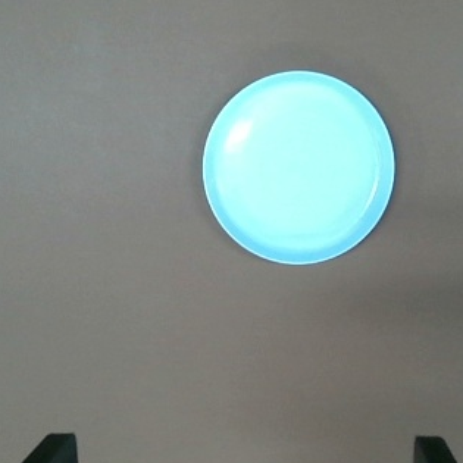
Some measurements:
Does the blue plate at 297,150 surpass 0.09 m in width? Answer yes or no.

yes

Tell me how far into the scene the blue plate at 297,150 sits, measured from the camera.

roughly 0.562 m

